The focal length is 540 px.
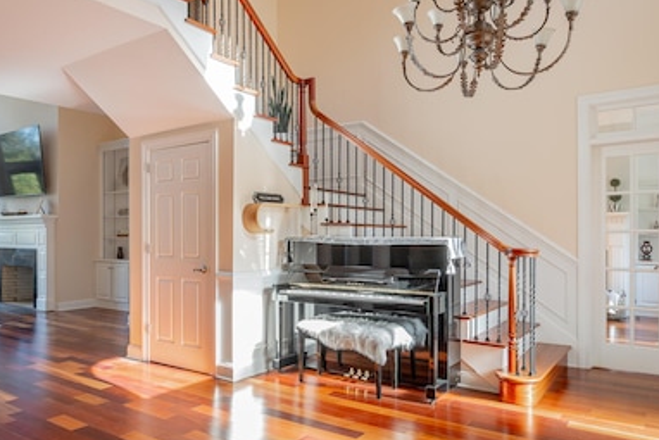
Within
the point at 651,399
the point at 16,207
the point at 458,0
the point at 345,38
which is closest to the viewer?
the point at 458,0

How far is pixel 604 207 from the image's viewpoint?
5185mm

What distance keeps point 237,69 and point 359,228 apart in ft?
6.64

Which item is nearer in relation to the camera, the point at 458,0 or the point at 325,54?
the point at 458,0

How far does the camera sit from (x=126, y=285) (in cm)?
818

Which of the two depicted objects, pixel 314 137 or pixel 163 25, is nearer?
pixel 163 25

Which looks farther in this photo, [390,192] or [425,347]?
[390,192]

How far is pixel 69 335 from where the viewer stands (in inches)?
241

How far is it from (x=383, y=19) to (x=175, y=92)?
288 centimetres

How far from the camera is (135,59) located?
4072 mm

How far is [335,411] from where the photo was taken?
3.69m

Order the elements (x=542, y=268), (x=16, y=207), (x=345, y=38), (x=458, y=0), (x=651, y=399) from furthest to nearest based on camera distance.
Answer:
(x=16, y=207) > (x=345, y=38) > (x=542, y=268) > (x=651, y=399) > (x=458, y=0)

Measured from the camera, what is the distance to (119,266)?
8332 millimetres

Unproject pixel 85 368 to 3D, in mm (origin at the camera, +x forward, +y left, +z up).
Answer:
(4624, 2227, -1353)

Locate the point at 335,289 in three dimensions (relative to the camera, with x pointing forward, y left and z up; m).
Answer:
(4.47, -0.03, -0.58)

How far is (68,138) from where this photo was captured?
8370 millimetres

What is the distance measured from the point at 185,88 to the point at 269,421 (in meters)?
2.59

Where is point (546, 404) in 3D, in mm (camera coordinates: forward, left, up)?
(4012, -1534, -1336)

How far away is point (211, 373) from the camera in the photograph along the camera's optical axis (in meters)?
4.53

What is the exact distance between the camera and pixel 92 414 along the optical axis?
134 inches

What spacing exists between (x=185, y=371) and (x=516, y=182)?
3588mm

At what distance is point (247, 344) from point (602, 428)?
8.63 feet

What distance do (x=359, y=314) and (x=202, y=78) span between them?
7.34ft
